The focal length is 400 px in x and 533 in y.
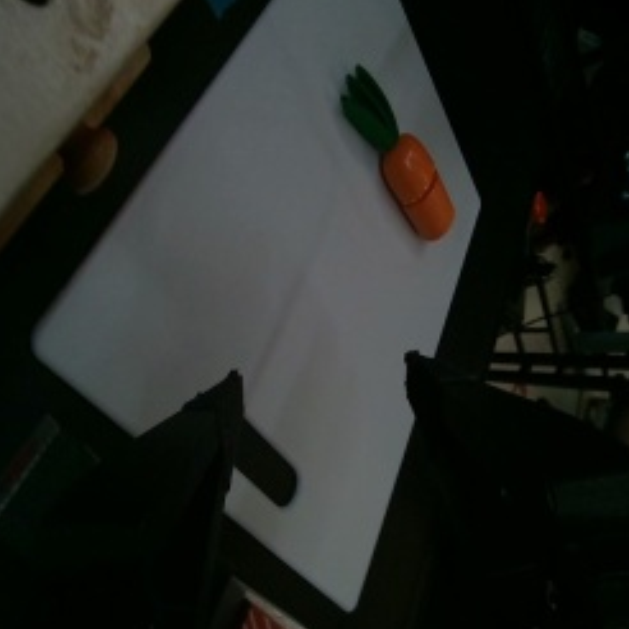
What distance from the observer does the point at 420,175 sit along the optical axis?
0.320 metres

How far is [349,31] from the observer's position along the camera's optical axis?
1.009 feet

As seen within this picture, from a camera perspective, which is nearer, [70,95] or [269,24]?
[70,95]

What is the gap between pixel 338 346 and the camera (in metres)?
0.295

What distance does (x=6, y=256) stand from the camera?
17.7cm

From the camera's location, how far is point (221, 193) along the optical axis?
0.239 meters

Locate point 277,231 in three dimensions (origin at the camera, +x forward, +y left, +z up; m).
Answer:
(0.263, 0.024, 0.041)

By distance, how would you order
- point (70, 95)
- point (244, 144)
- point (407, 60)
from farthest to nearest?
point (407, 60) > point (244, 144) > point (70, 95)

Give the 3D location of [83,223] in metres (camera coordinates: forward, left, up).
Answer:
(0.195, 0.112, 0.033)

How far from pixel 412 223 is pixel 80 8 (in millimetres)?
281

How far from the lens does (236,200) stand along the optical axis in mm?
245

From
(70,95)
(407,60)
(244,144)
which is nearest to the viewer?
(70,95)

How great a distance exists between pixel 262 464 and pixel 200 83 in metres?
0.176

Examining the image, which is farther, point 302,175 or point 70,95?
point 302,175

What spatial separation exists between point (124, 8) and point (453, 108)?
353 millimetres

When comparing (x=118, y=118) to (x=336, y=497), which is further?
(x=336, y=497)

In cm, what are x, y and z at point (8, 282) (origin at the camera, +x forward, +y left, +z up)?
(17.7, 13.5, 1.1)

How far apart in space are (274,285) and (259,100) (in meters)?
0.089

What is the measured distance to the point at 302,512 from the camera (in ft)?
0.900

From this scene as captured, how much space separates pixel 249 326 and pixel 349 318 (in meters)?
0.085

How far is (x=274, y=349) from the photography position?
260 mm

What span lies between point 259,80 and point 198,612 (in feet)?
0.758

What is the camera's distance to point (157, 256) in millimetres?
214
